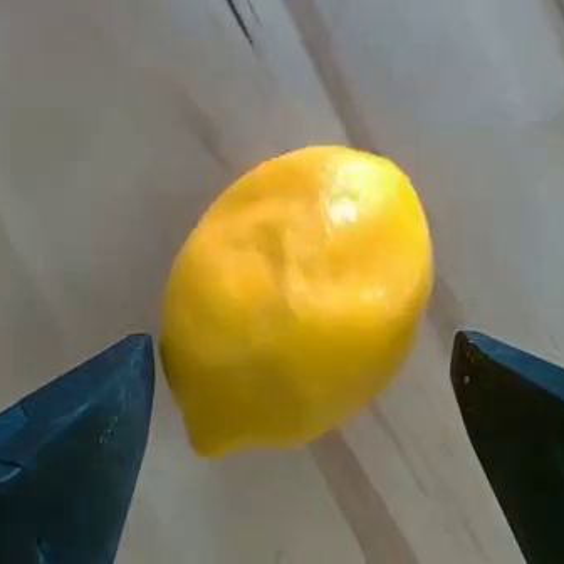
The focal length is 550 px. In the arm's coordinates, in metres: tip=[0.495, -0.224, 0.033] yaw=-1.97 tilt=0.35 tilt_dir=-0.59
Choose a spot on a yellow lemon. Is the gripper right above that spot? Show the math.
Yellow lemon: at (301, 287)
Going straight down, the gripper lands at: (316, 356)
Error right in the picture ≈ -0.004 m
Error up in the picture ≈ 0.016 m
Picture right, in the arm's axes = (cos(yaw), sin(yaw)) = (cos(-1.97), sin(-1.97)) = (-0.389, -0.921)
Picture up, in the arm's axes = (-sin(yaw), cos(yaw)) = (0.921, -0.389)
Move = error right × picture right + error up × picture up = -0.004 × (-0.389, -0.921) + 0.016 × (0.921, -0.389) = (0.016, -0.003) m
Target = tip + move = (0.495, -0.224) + (0.016, -0.003) = (0.511, -0.227) m
Distance to move = √(0.016² + (-0.003)²) = 0.016 m
Lined up (within 0.02 m)? 0.016 < 0.02, so yes
